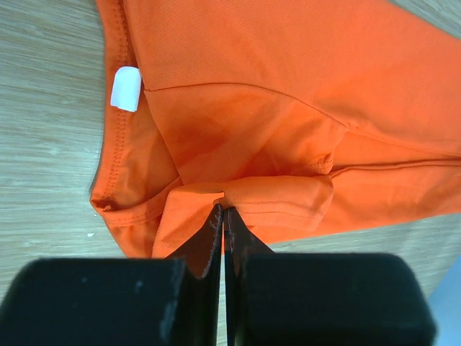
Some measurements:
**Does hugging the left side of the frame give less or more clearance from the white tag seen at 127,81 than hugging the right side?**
less

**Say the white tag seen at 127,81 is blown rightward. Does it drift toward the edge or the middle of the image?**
the middle

